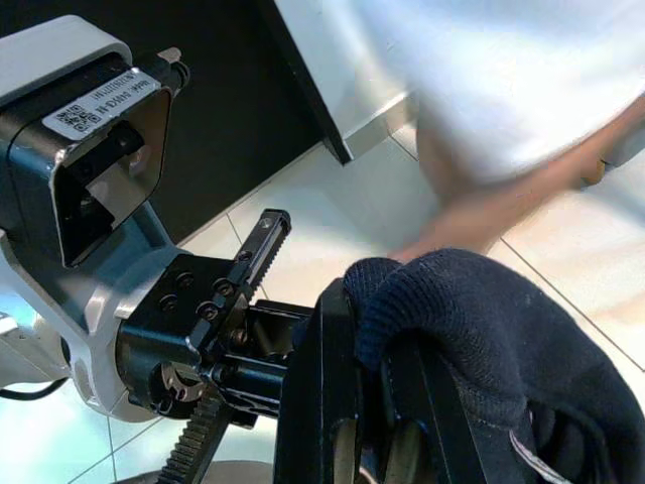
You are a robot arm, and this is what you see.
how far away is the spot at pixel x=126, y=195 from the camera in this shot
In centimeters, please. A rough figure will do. 12 cm
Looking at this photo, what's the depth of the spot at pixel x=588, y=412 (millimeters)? 121 mm
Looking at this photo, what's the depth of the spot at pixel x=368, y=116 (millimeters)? 1113 mm
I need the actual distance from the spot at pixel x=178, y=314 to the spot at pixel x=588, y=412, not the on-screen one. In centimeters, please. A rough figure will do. 13 cm
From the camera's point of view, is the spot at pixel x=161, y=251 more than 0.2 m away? No
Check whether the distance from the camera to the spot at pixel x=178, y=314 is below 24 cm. Yes
